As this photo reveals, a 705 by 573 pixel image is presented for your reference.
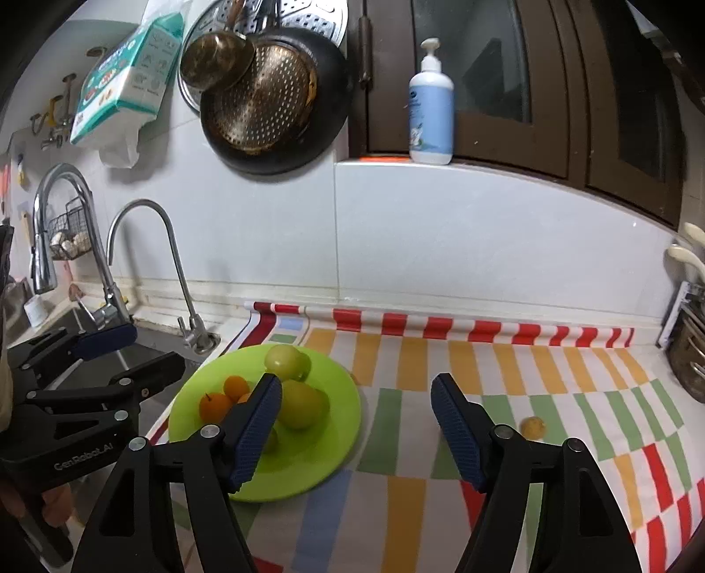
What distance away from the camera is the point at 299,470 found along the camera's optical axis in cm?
20.7

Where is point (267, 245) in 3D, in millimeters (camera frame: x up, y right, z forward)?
(90, -138, 399)

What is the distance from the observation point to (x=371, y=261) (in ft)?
1.259

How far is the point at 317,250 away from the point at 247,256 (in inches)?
4.88

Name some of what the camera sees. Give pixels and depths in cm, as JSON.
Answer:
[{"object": "small yellow fruit", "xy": [533, 426], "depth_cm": 22.2}, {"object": "lime green plate", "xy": [326, 445], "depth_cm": 23.3}]

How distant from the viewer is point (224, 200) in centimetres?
37.2

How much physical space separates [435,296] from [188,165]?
1.494 feet

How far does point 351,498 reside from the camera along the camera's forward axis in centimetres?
19.4

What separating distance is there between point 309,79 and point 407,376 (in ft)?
1.256

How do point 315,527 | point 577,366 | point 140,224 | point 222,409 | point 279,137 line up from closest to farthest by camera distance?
point 315,527 → point 222,409 → point 279,137 → point 577,366 → point 140,224

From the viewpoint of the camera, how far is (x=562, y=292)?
0.344 metres

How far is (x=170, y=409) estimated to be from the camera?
0.881ft

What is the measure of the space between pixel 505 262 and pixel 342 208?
243 mm

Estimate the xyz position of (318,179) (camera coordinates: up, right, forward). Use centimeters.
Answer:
(16.7, -5.1, 33.7)

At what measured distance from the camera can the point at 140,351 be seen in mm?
389

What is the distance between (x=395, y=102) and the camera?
321mm

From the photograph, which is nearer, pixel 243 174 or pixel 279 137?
pixel 279 137

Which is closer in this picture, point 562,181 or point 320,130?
point 320,130
